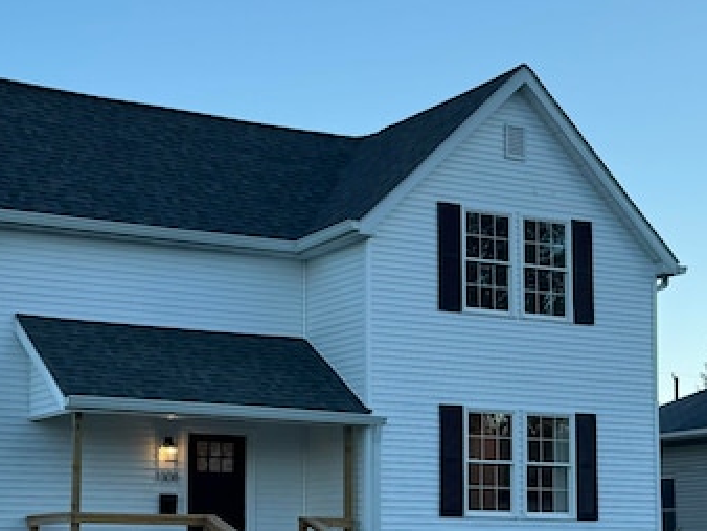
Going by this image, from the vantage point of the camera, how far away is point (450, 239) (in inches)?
800

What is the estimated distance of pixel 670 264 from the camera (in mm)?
21912

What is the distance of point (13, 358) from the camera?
1849 cm

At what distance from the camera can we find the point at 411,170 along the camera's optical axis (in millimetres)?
19980

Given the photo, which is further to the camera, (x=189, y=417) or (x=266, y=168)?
(x=266, y=168)

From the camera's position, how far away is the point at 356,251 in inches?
786

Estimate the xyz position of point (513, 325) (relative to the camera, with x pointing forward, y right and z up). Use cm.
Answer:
(2061, 218, -81)

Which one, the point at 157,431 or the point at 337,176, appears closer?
the point at 157,431

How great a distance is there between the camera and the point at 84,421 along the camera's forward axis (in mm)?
18819

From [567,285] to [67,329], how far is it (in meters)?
6.97

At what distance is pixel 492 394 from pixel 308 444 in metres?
2.59

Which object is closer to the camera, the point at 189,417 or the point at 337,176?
the point at 189,417

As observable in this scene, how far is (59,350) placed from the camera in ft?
59.3

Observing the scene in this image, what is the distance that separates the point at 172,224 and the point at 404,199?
306 cm

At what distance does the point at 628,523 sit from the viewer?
2109 centimetres

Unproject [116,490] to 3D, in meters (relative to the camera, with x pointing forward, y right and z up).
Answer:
(18.85, -2.98, -2.81)

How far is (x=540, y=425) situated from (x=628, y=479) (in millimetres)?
1600

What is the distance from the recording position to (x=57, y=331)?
1862 centimetres

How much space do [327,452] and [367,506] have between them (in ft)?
4.28

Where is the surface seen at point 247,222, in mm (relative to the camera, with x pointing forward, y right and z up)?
(20834, -1448, 585)

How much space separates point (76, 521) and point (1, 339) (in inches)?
104
